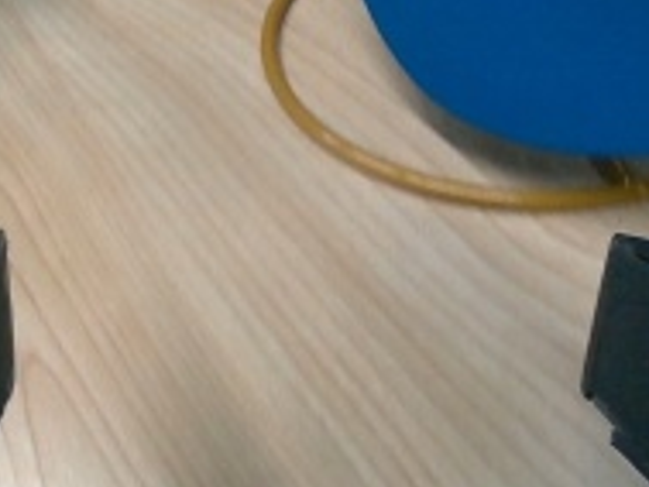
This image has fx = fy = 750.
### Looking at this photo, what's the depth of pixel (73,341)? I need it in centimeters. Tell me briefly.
The z-distance from the camera to pixel (73,341) is 17.7 cm.

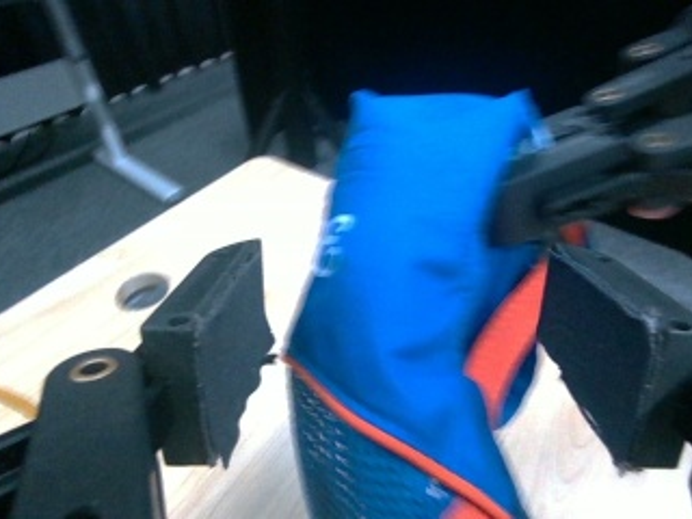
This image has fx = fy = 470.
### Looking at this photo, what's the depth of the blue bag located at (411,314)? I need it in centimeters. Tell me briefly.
The z-distance from the camera to the blue bag located at (411,314) is 6.9 cm.

